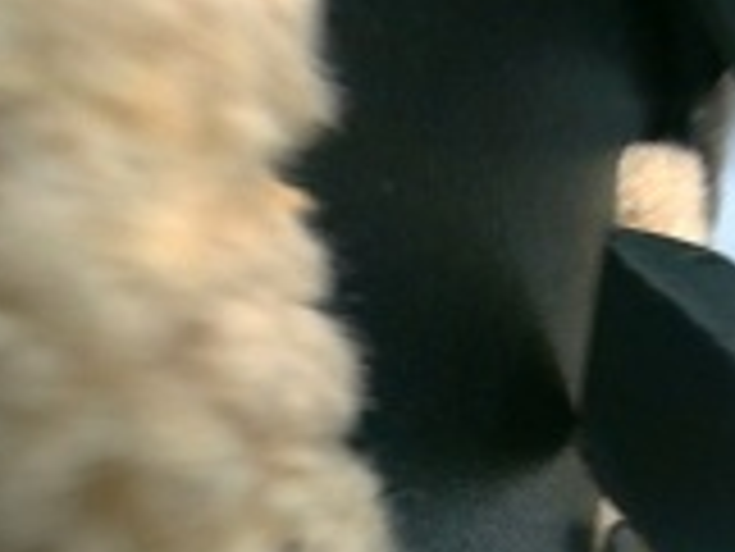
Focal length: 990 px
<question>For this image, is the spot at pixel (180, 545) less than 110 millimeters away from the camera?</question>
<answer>yes</answer>
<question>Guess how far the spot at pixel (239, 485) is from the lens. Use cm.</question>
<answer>Roughly 6.7 centimeters from the viewpoint.</answer>
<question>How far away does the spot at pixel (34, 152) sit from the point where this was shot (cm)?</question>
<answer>6.2 centimeters from the camera.</answer>
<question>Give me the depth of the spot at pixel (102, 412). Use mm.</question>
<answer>The depth is 63 millimeters.</answer>
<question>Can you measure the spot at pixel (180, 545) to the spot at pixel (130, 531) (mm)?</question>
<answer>Roughly 4 millimeters.</answer>
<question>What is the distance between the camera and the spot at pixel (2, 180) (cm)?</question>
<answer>The camera is 6.1 centimeters from the spot at pixel (2, 180).</answer>
